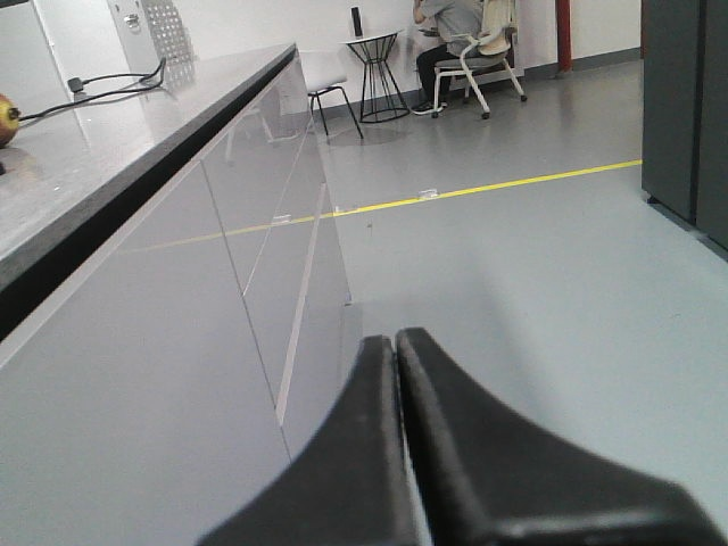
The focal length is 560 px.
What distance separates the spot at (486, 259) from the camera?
214.4 centimetres
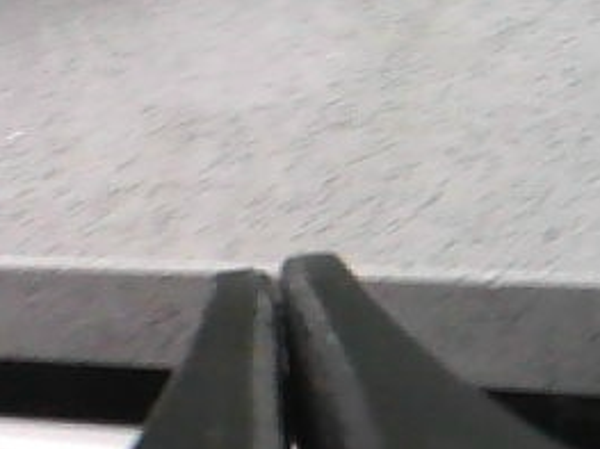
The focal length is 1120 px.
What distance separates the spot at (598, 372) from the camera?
31.9 centimetres
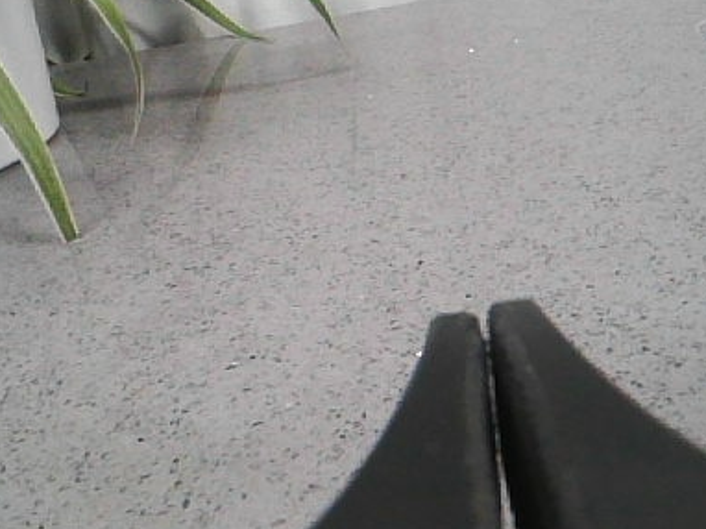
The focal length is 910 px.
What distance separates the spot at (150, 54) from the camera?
72.9 centimetres
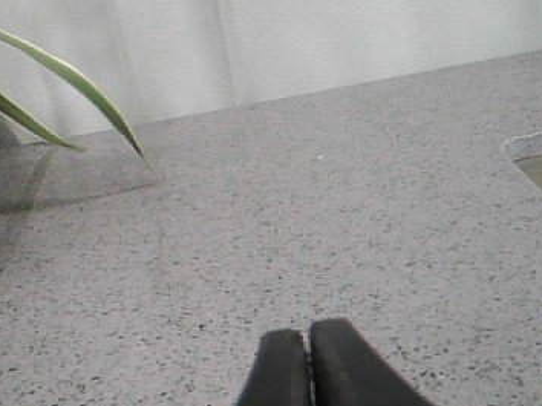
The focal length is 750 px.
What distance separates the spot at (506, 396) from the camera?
25.9 centimetres
